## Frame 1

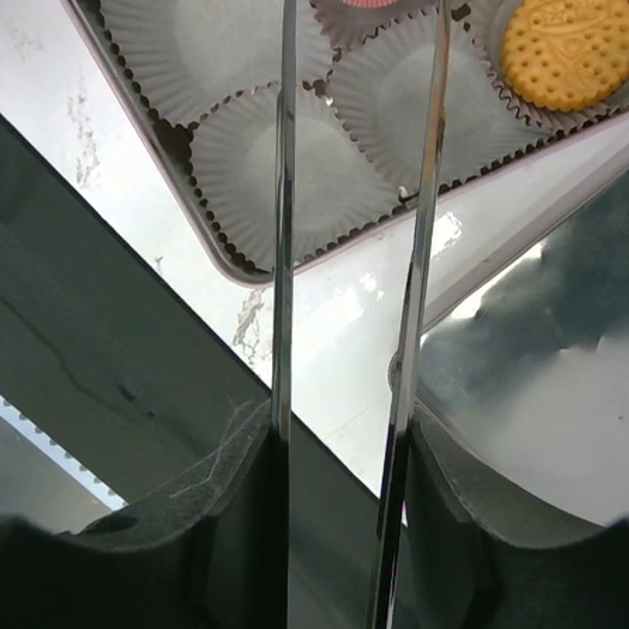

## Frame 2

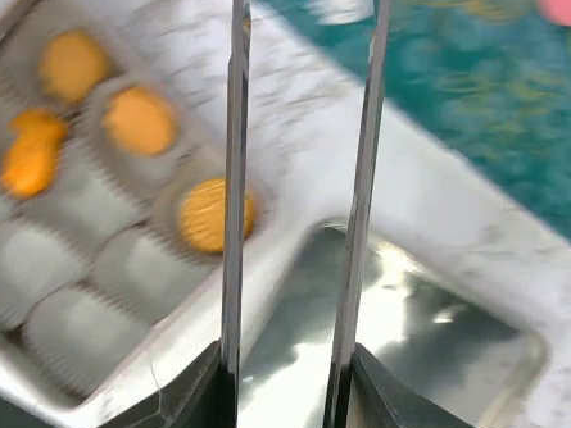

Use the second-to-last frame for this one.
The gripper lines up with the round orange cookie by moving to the right.
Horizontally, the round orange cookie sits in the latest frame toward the left.
